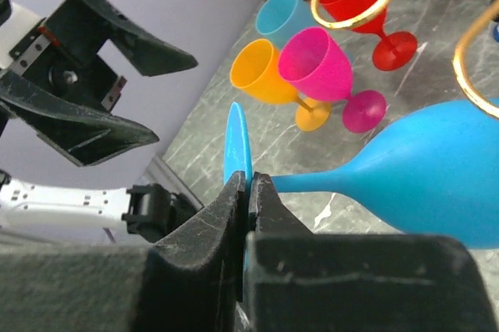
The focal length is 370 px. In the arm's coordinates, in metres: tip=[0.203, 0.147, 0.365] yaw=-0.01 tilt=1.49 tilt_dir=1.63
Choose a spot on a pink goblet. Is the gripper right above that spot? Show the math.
Pink goblet: at (315, 76)
Where the gripper would land: (479, 300)
Error right in the image: about -0.080 m
Error up in the image: about 0.241 m
Image right, in the arm's axes = (cos(yaw), sin(yaw)) = (cos(-0.01), sin(-0.01)) = (1.000, -0.010)
Image up, in the arm's axes = (-sin(yaw), cos(yaw)) = (0.010, 1.000)
Move = error right * image right + error up * image up = -0.080 * (1.000, -0.010) + 0.241 * (0.010, 1.000) = (-0.078, 0.242) m
Target = tip + move = (0.203, 0.147) + (-0.078, 0.242) = (0.125, 0.389) m
Length of the move = sqrt((-0.078)^2 + 0.242^2) = 0.254 m
Lined up (within 0.02 m)? 0.254 >= 0.02, so no
